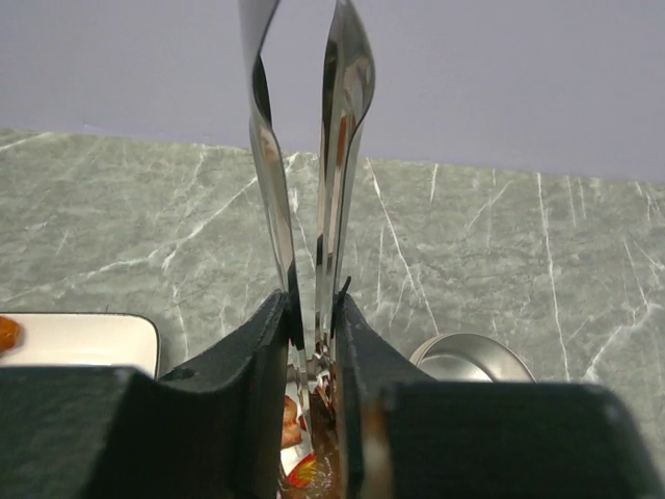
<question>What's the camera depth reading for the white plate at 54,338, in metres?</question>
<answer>About 0.306 m</answer>
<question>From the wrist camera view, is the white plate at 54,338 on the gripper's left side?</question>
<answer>Yes</answer>
